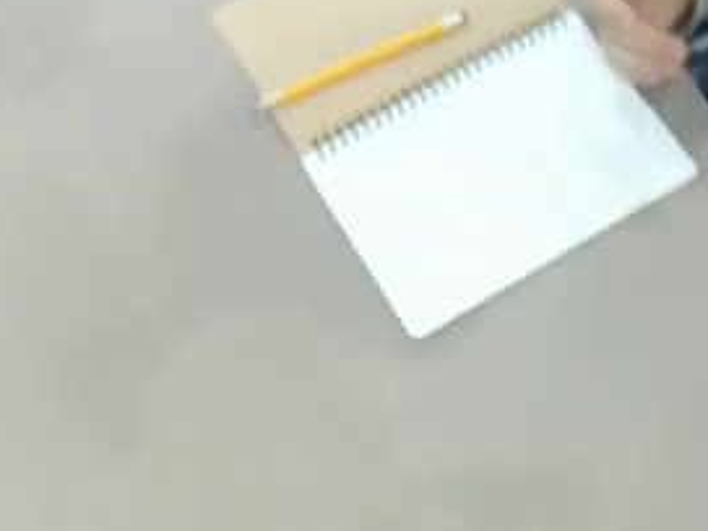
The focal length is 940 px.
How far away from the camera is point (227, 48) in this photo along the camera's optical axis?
63.8cm

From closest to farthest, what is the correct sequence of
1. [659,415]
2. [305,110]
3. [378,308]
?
[659,415]
[378,308]
[305,110]

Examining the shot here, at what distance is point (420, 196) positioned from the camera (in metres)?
0.58

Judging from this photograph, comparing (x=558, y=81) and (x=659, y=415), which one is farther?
(x=558, y=81)

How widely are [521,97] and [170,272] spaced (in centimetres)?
24.7

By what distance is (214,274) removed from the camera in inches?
22.88

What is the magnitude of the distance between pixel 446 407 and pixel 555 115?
0.20 meters

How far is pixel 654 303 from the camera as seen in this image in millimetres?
542

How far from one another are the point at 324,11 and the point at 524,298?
24.4 centimetres

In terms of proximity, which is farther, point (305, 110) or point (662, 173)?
point (305, 110)

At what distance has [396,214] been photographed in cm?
57.7

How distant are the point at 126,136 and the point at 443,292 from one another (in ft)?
0.79

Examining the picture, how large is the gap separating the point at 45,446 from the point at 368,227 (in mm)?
240

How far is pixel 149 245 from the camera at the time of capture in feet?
1.95

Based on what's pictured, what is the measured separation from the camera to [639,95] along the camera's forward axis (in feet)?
1.92

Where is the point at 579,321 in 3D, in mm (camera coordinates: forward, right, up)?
(543, 131, -32)

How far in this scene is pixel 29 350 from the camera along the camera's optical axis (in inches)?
22.86

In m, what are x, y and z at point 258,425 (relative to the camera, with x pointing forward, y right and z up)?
(0.545, -0.056, -0.092)

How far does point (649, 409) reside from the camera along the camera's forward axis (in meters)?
0.52

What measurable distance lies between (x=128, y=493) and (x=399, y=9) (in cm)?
35.8

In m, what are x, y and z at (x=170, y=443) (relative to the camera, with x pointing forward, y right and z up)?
(0.548, -0.110, -0.103)

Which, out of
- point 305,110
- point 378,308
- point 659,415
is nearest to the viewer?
point 659,415
